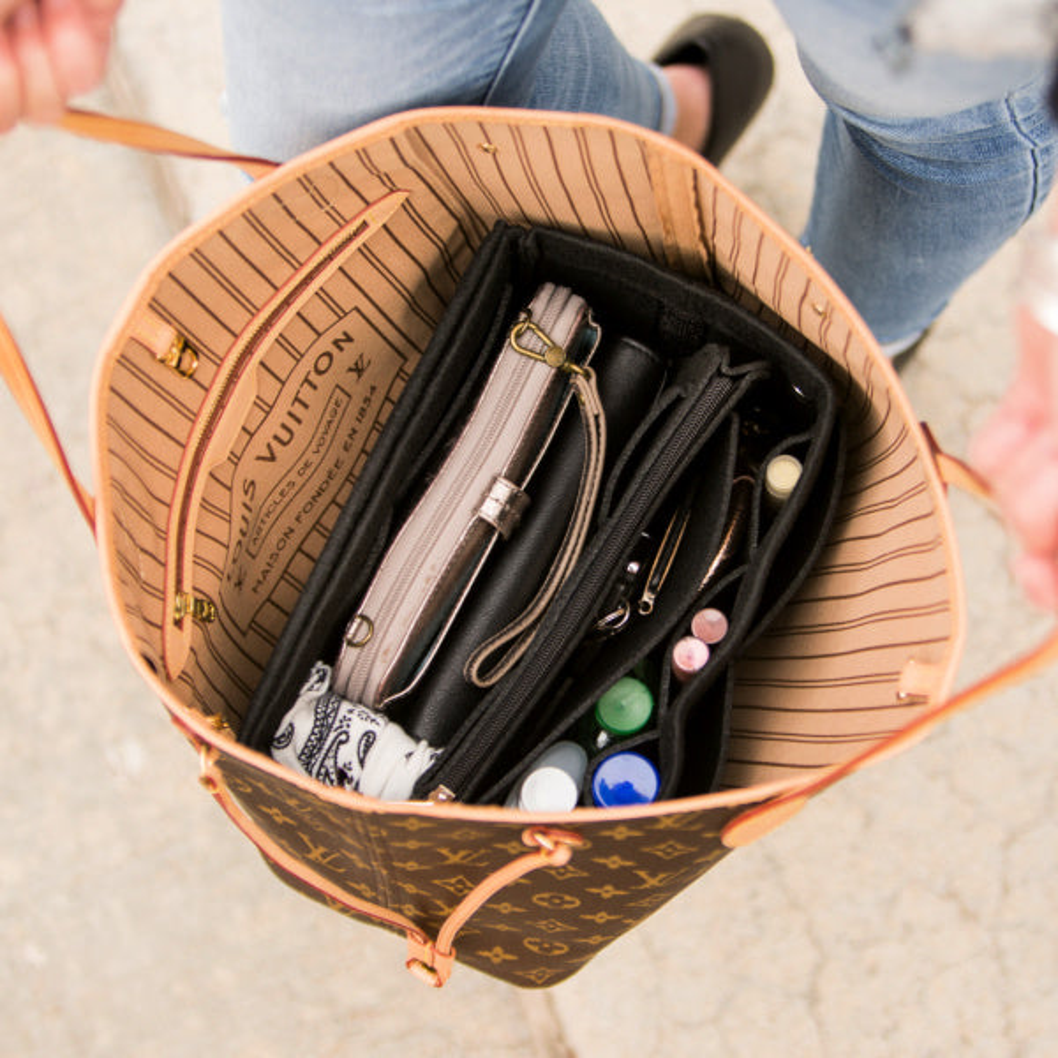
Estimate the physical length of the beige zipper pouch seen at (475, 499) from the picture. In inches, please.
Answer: It's about 7.7 inches long.
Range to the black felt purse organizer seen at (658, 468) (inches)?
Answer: It's 24.0 inches away.
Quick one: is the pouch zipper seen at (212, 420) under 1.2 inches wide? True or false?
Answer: True
